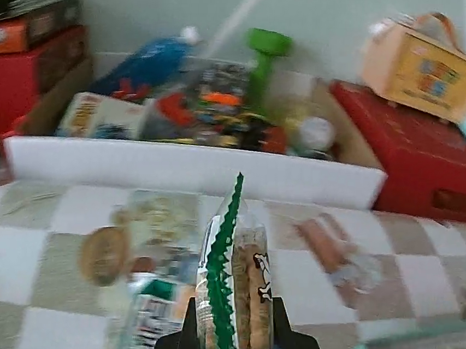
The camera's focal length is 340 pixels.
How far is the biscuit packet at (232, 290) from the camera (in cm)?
9.8
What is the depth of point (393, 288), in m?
0.265
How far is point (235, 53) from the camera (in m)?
0.533
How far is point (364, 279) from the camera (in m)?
0.267
